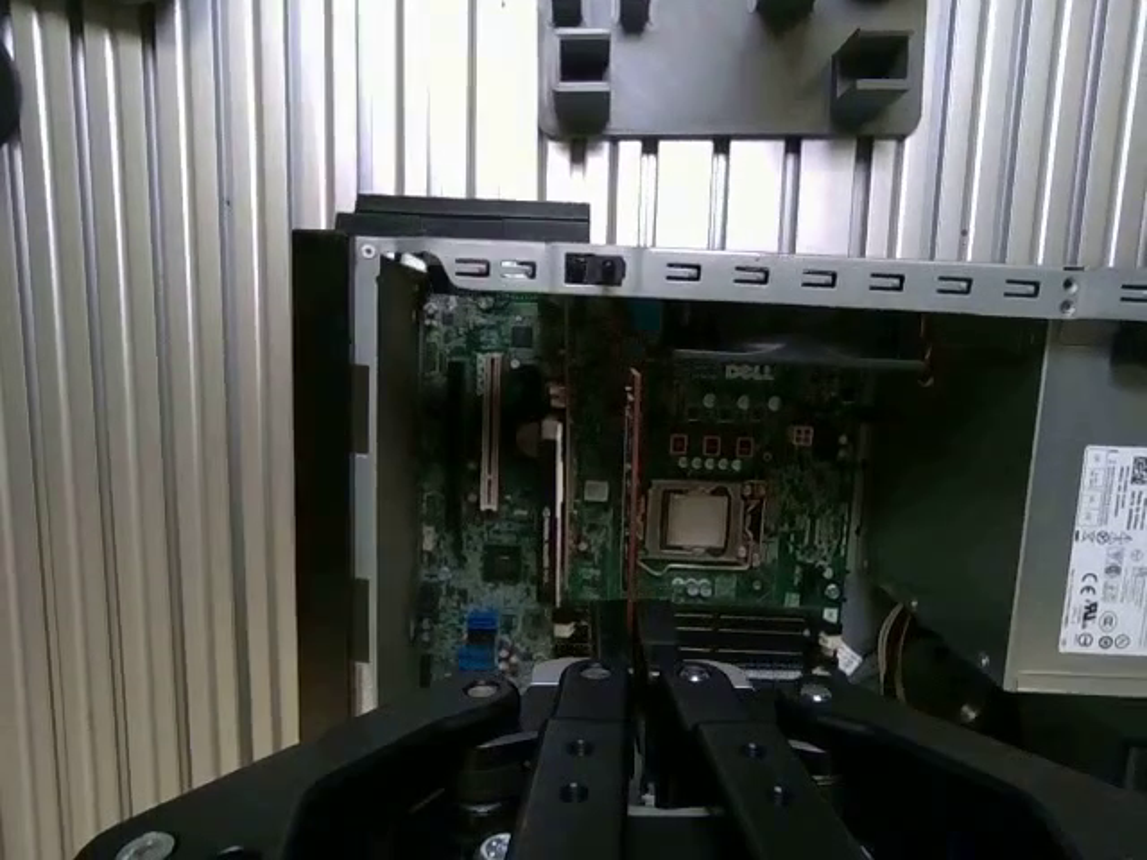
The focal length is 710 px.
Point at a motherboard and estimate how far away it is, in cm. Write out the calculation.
Location: (606, 461)
Edge pixels: (422, 487), (857, 499)
Apparent size = √((857 − 422)² + (499 − 487)²) = 435 px
Real size ≈ 24.6 cm
Distance from the camera = focal length × real size ÷ apparent size = 710 × 24.6 ÷ 435 = 40.2 cm
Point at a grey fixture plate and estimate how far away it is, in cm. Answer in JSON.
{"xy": [707, 70], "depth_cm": 37.8}
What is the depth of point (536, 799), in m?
0.083
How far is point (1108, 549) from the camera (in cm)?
25.4
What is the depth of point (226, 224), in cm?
40.2
